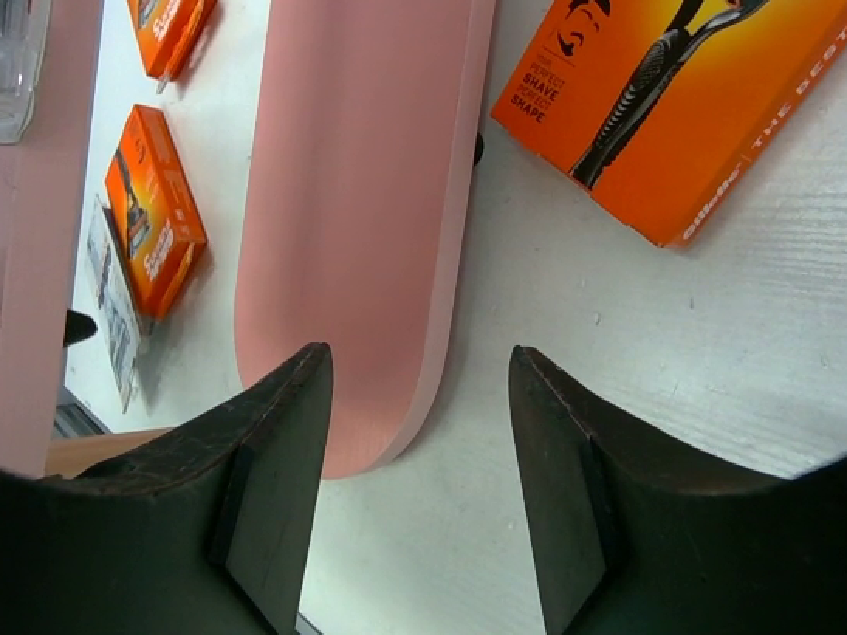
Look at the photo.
Along the direction of approach, how far does the orange pack at pixel (154,211) lie ahead of the tips?
=> 29.2 cm.
Lateral offset, tool tip to the orange pack at pixel (154,211)?
=> Left 22.5 cm.
